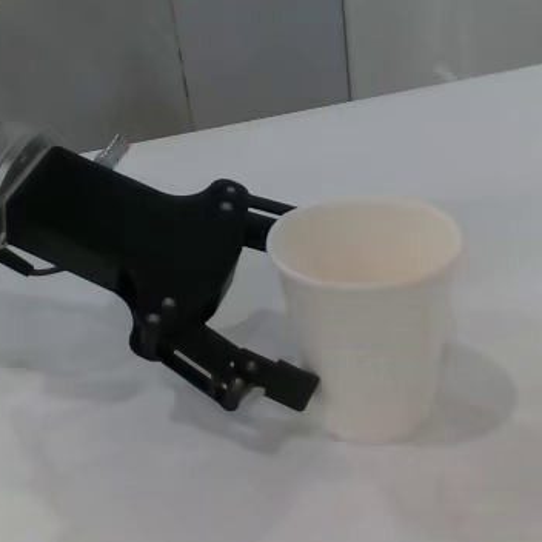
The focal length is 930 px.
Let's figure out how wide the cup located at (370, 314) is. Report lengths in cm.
I'd put it at 6.1 cm.
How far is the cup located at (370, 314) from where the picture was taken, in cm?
I'd say 34.4 cm.
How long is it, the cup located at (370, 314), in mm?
I make the cup located at (370, 314) about 100 mm.
